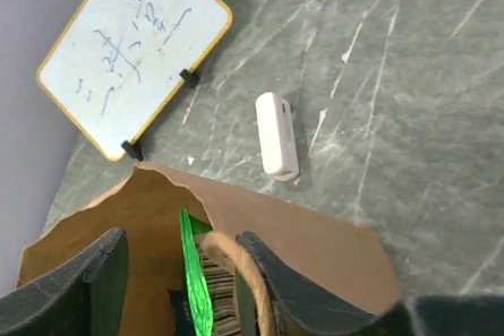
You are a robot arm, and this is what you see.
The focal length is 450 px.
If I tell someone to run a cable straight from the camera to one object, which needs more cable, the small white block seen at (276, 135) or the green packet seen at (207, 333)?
the small white block
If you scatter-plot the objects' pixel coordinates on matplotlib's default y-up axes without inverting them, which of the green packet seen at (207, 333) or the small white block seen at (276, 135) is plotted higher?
the green packet
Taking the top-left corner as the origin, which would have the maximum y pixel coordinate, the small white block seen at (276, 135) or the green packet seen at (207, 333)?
the green packet
